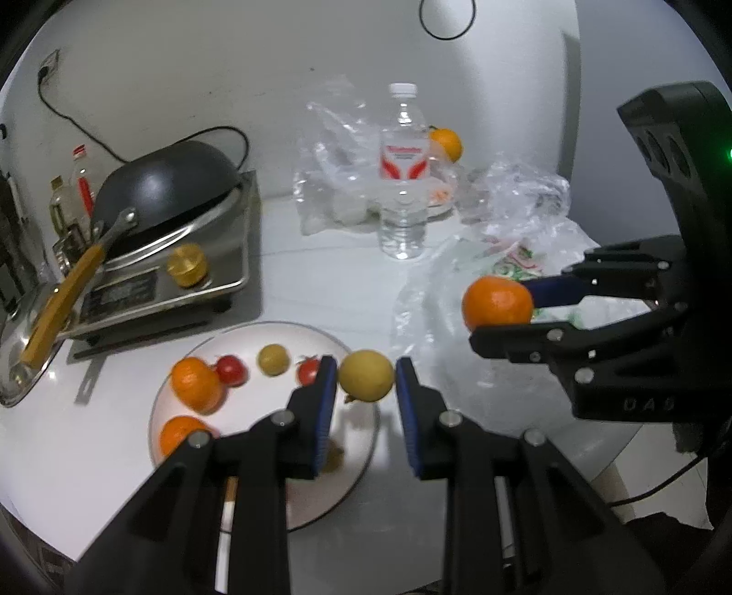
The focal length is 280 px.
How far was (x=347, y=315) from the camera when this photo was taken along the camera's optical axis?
0.952ft

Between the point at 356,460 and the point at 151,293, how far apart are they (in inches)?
9.53

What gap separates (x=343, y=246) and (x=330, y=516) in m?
0.34

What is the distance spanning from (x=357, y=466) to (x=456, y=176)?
18.12 inches

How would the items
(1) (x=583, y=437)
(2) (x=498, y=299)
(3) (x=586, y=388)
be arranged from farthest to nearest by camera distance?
(1) (x=583, y=437) → (2) (x=498, y=299) → (3) (x=586, y=388)

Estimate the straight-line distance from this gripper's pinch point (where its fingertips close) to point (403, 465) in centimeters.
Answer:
9.3

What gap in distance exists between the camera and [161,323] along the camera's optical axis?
0.26m

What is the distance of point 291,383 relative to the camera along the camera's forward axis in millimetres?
217

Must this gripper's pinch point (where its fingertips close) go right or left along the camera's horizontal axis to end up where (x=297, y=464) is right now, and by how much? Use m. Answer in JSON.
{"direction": "left", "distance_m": 0.017}

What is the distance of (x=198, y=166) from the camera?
335 mm

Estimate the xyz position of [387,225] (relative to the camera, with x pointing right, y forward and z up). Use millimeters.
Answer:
(30, 350, 90)

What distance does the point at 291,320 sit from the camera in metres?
0.29

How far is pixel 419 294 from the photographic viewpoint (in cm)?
28.3

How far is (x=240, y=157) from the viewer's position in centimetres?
53.1

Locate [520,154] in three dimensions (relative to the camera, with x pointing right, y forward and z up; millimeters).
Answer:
(490, 694, 444)

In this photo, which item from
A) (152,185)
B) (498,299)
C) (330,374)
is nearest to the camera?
(330,374)

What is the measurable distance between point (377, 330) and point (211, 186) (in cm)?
31.8

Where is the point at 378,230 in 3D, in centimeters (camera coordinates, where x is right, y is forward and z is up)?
(2.4, 43.6, 10.4)

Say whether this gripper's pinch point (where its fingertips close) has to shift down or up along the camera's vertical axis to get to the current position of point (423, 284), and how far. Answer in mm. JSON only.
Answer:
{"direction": "up", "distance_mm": 47}

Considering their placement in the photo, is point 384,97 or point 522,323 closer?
point 522,323

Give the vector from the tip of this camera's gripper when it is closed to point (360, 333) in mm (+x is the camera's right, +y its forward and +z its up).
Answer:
(-2, 138, -1)

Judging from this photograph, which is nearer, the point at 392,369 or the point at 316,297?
the point at 392,369

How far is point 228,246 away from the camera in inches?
10.40

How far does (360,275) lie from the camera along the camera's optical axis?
1.133 ft

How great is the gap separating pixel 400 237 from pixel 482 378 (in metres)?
0.21

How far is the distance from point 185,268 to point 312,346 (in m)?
0.13

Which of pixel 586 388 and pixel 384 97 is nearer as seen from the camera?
pixel 586 388
